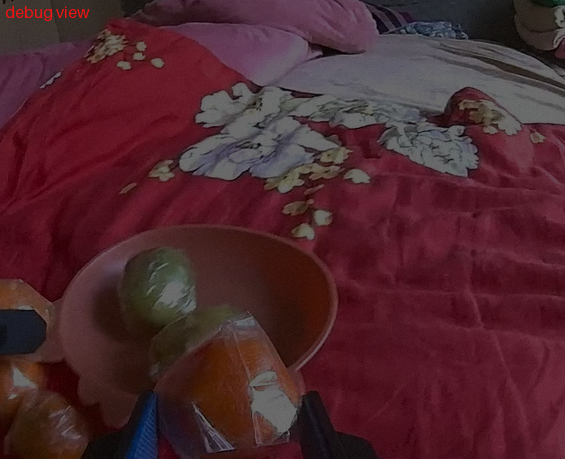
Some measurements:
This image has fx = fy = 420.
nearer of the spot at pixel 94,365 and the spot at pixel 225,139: the spot at pixel 94,365
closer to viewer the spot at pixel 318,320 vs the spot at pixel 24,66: the spot at pixel 318,320
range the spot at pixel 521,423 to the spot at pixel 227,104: 20.5 inches
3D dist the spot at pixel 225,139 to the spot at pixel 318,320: 11.9 inches
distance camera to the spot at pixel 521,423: 5.5 inches
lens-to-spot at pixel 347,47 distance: 40.9 inches
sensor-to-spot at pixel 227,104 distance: 22.0 inches
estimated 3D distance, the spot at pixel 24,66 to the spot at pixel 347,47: 32.4 inches
